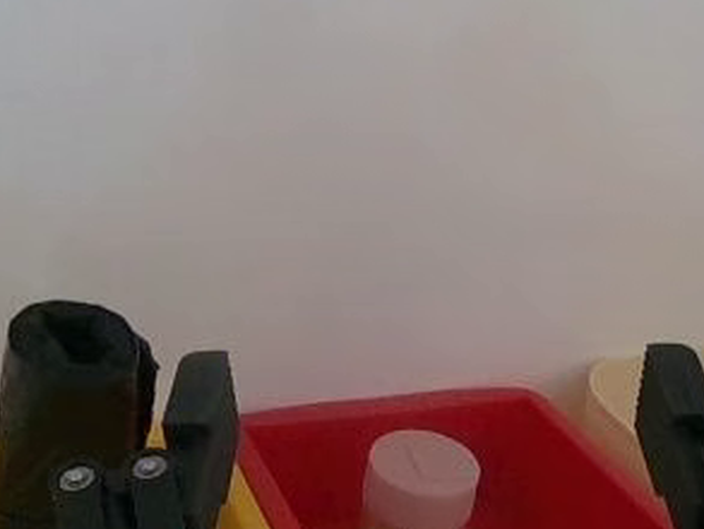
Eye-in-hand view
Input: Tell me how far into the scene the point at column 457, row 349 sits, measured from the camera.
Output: Around 0.493 meters
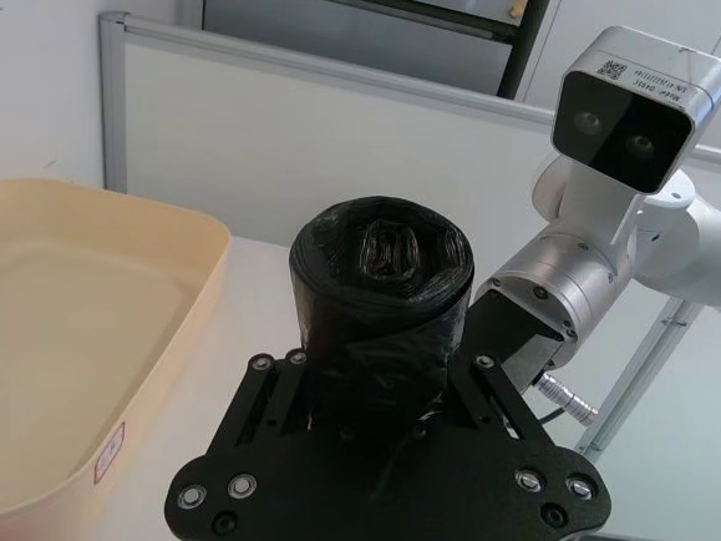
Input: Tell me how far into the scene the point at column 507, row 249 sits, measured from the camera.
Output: Around 0.728 meters
